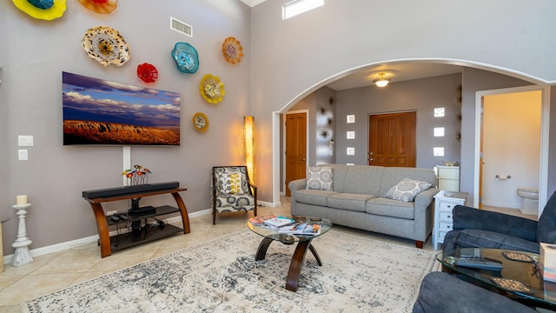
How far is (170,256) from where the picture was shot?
2.83 metres

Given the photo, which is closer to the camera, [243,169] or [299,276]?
[299,276]

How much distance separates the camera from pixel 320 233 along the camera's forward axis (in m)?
2.31

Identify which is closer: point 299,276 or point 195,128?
point 299,276

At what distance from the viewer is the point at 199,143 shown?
4.54m

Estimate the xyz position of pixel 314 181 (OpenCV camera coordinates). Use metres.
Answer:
(0.60, 0.42, 4.34)

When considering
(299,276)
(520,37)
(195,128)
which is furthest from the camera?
(195,128)

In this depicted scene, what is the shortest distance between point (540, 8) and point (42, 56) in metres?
5.62

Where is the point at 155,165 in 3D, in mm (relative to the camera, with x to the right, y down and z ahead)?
(-1853, 138, 3924)

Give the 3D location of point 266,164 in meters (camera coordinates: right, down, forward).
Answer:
(-0.24, 0.17, 5.36)

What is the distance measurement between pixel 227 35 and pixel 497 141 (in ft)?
18.8

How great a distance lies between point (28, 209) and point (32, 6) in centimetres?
217

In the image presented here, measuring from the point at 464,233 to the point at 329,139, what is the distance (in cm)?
494

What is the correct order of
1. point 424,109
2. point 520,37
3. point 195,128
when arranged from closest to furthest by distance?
1. point 520,37
2. point 195,128
3. point 424,109

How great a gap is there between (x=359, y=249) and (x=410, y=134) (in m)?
4.26

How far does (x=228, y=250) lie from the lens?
118 inches

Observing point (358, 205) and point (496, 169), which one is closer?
point (358, 205)

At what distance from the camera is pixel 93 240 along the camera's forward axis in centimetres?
330

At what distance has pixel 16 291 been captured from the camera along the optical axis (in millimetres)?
2139

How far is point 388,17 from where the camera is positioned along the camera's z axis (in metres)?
3.87

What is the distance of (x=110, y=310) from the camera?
1.87m

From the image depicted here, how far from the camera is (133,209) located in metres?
3.32

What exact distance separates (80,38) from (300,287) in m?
3.74
